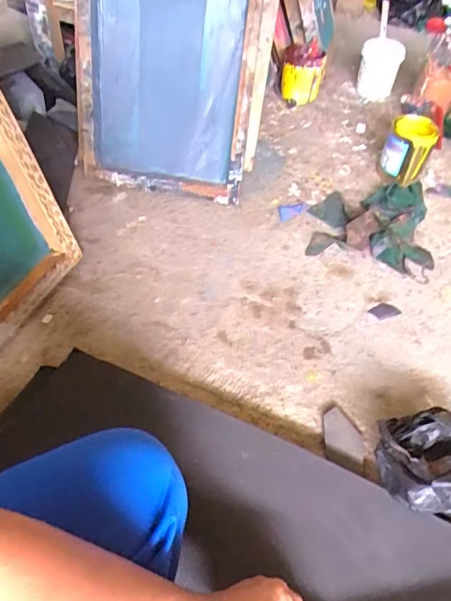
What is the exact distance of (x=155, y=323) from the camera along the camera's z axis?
0.842 metres

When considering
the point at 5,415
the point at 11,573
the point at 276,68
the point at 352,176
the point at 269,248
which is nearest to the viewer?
the point at 11,573

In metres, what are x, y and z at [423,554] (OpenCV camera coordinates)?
(0.244, 0.312, 0.587)

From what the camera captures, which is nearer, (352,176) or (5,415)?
(5,415)

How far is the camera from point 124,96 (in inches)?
39.60

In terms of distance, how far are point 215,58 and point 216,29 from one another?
0.169ft

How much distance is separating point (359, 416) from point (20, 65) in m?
1.089

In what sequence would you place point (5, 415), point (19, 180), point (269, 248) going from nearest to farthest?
1. point (5, 415)
2. point (19, 180)
3. point (269, 248)

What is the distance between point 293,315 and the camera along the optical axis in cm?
86.6

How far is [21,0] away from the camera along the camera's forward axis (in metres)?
1.130

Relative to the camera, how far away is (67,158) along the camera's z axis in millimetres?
1101

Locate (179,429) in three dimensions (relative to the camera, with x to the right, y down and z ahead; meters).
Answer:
(-0.064, 0.181, 0.673)

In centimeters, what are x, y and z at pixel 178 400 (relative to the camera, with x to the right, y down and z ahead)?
(-6.9, 14.5, 69.6)

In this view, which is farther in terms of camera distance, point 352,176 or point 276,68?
point 276,68

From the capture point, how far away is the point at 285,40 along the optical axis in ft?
4.427

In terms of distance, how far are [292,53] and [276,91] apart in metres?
0.113

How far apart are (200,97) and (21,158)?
41.0 cm

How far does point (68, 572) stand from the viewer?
0.333 m

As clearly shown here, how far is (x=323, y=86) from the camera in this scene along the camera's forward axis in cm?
142.5

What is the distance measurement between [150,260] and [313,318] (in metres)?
0.335

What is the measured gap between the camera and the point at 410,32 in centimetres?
171.3

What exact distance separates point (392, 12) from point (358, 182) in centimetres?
92.5

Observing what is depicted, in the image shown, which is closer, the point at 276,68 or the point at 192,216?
the point at 192,216
